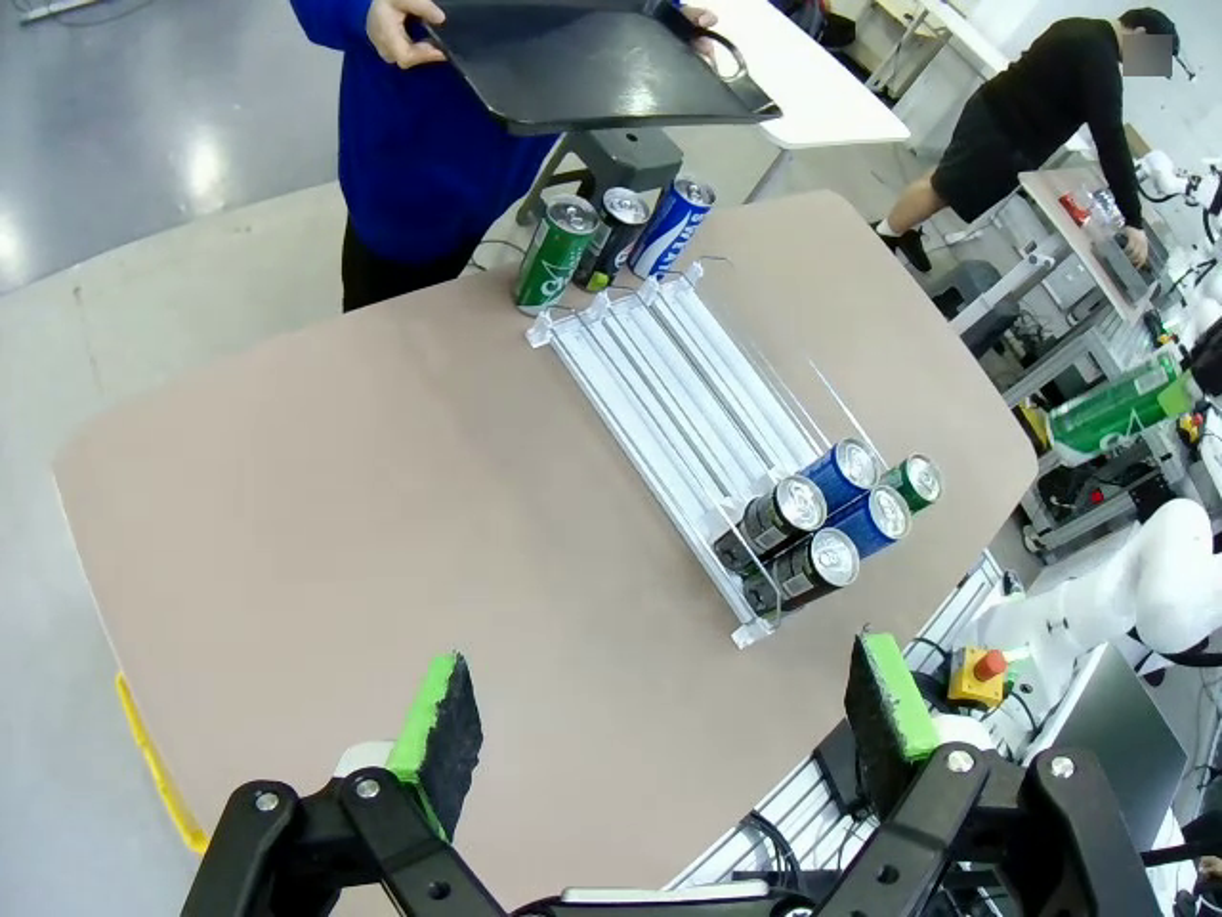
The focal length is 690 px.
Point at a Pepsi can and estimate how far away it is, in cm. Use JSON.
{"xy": [842, 472], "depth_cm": 58.7}
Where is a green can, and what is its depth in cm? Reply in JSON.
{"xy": [919, 478], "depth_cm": 62.3}
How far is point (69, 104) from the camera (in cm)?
155.0
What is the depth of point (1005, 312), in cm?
207.9
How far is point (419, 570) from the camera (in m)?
0.552
